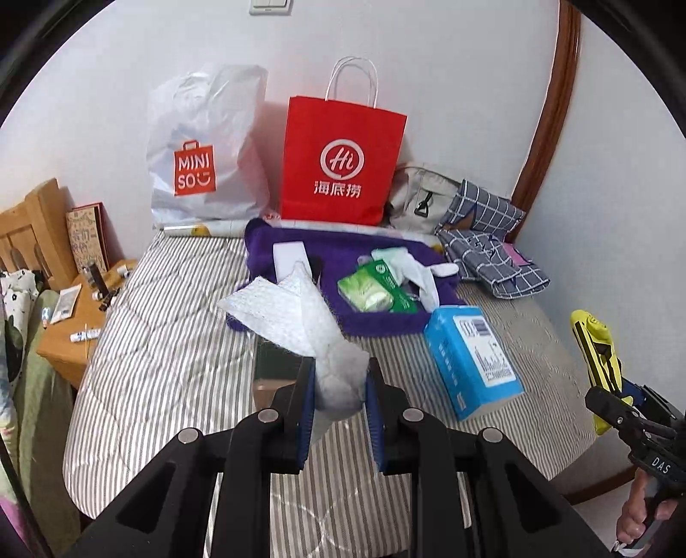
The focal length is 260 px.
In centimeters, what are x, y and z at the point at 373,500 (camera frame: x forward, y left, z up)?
(21.3, -3.6, -20.9)

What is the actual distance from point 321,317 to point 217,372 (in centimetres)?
22.7

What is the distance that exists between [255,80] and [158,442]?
1.805ft

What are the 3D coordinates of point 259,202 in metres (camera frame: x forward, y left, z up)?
(0.497, 0.162, 0.196)

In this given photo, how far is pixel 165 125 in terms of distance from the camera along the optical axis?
31.9 cm

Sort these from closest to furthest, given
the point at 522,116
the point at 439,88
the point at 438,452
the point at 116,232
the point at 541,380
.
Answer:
the point at 438,452, the point at 541,380, the point at 439,88, the point at 522,116, the point at 116,232

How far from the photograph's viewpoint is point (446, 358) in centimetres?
32.5

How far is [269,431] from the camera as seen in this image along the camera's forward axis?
71 millimetres

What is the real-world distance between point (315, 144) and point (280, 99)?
15.8 centimetres

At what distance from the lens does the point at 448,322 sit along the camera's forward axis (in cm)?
33.6

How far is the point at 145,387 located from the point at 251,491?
29.8cm

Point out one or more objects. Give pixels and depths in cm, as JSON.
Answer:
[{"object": "crumpled white foam sheet", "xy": [296, 315], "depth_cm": 12.8}, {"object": "red paper bag", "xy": [340, 163], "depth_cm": 46.7}, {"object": "green tissue pack", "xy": [370, 292], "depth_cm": 38.3}, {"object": "white glove", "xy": [411, 266], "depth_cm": 41.3}, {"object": "blue tissue box", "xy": [471, 360], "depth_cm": 29.1}, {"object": "purple towel", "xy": [336, 252], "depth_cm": 48.8}]

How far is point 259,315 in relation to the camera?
0.128 meters

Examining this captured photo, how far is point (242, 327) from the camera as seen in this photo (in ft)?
1.089

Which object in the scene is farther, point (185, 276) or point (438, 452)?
point (185, 276)

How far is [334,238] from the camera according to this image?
487 mm

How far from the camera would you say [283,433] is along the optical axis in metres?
0.074

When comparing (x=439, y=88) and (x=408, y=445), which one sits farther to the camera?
(x=439, y=88)
